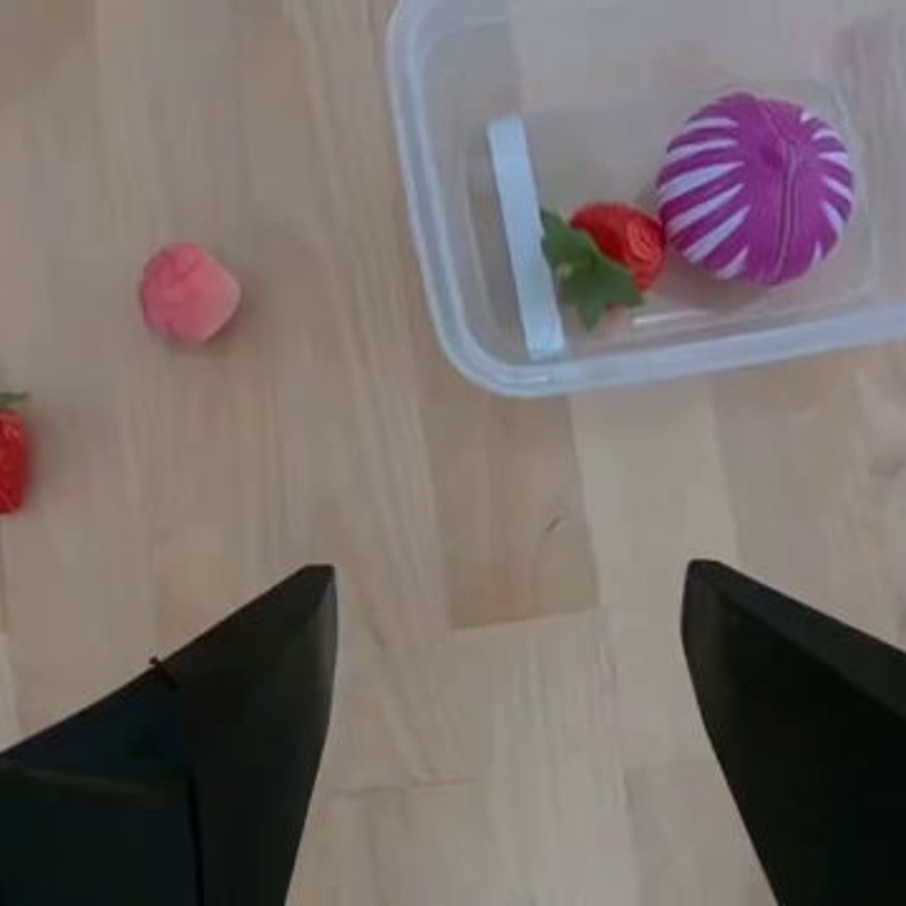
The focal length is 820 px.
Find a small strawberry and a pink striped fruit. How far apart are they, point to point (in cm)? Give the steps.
Small strawberry: pixel (607, 247), depth: about 23.9 cm
Pink striped fruit: pixel (761, 184), depth: about 22.7 cm
Difference across the image: about 4.3 cm
Depth difference = 23.9 - 22.7 = 1.2 cm
Distance = sqrt(difference across the image^2 + depth difference^2) = sqrt(4.3^2 + 1.2^2) = 4.5 cm
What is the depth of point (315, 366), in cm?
26.7
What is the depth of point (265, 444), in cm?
26.5
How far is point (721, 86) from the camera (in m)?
0.273
